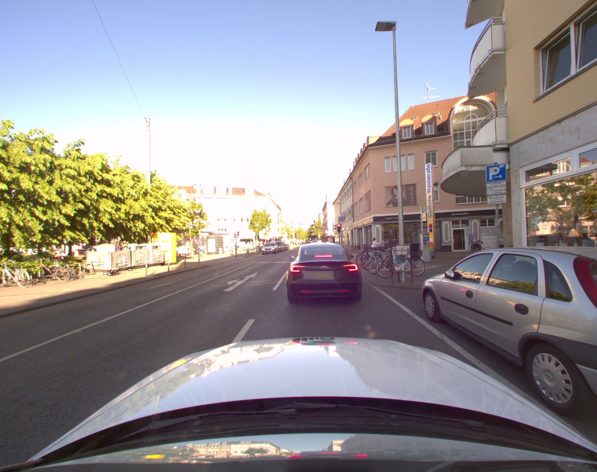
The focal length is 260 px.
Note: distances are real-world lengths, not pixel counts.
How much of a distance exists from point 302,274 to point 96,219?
1495 centimetres

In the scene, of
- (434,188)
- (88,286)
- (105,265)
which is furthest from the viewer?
(434,188)

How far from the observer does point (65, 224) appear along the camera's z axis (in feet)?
42.6

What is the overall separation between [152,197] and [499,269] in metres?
21.0

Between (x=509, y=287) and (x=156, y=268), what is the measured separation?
18824mm

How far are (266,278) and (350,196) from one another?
33646 mm

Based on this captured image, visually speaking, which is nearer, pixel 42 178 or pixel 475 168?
pixel 475 168

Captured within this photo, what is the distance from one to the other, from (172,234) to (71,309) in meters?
14.0

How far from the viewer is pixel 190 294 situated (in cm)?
814

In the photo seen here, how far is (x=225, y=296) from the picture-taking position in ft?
24.3

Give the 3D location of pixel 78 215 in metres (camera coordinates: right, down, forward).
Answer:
(-11.55, -1.05, 14.26)

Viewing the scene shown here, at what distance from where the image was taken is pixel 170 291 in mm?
8960

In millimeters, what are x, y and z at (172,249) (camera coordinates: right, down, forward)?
(-9590, 1047, 20389)

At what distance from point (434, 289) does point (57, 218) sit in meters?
15.6

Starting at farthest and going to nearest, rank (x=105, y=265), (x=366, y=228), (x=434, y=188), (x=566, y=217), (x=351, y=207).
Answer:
(x=351, y=207) → (x=366, y=228) → (x=434, y=188) → (x=105, y=265) → (x=566, y=217)

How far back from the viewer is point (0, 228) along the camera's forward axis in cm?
1076

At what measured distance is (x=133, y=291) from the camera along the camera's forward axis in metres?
9.66

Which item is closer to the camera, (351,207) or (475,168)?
(475,168)

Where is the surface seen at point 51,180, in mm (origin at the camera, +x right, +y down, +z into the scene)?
(-11390, -2523, 12613)

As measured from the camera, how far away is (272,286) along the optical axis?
28.9 ft

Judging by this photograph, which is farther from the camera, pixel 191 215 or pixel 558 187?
pixel 191 215

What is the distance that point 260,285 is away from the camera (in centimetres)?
915

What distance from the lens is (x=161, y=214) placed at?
2000 centimetres
